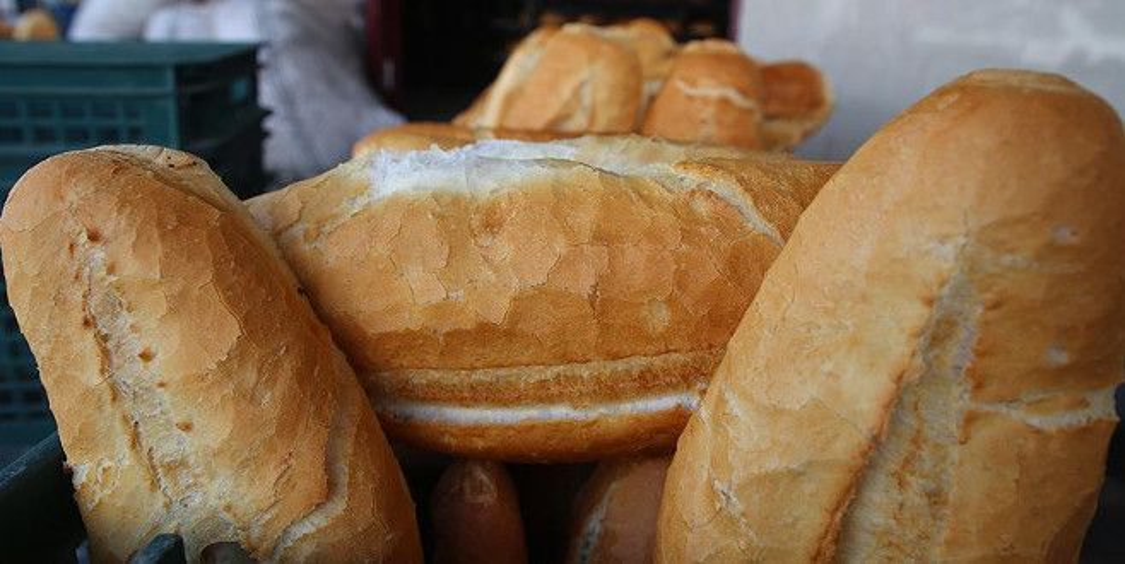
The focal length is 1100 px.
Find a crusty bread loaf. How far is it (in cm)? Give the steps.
Pixel: (541, 281)
Endpoints: (310, 296), (766, 265)
Size in the image = sqrt((766 - 310)^2 + (296 - 265)^2) = 457 px
Real size: about 21.0 cm
Depth = focal length * real size / size in the image = 1100 * 21.0 / 457 = 50.5 cm
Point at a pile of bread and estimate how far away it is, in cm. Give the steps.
Pixel: (652, 88)
Endpoints: (494, 81), (830, 101)
Size in the image = sqrt((830 - 494)^2 + (101 - 81)^2) = 337 px
Real size: about 29.0 cm
Depth = focal length * real size / size in the image = 1100 * 29.0 / 337 = 94.7 cm
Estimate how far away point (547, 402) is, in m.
0.508
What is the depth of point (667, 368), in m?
0.504
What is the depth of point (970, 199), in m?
0.377
